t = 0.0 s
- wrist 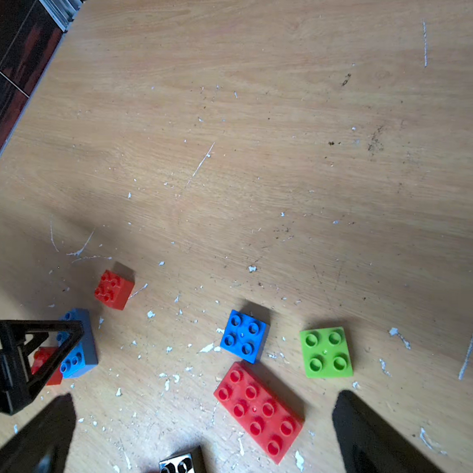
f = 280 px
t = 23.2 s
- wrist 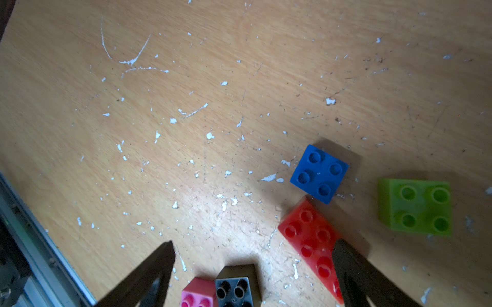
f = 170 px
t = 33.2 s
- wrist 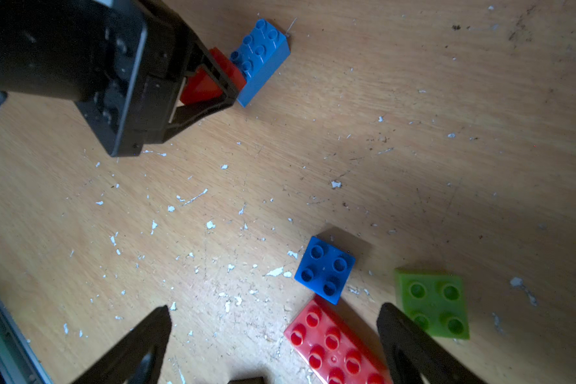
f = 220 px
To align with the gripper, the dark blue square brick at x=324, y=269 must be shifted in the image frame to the left.
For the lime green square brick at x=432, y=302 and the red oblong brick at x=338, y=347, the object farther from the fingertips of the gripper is the lime green square brick.
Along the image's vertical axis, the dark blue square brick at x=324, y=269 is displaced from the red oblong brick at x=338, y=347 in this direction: up.
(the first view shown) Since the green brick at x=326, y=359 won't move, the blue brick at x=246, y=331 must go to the right in the image to meet it.
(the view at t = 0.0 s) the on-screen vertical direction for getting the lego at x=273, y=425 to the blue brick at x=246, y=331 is up
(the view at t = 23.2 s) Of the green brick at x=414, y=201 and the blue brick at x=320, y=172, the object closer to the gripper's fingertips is the blue brick.
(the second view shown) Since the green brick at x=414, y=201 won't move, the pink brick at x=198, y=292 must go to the right in the image to meet it.
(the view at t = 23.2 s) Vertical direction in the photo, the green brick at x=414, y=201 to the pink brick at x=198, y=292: down.
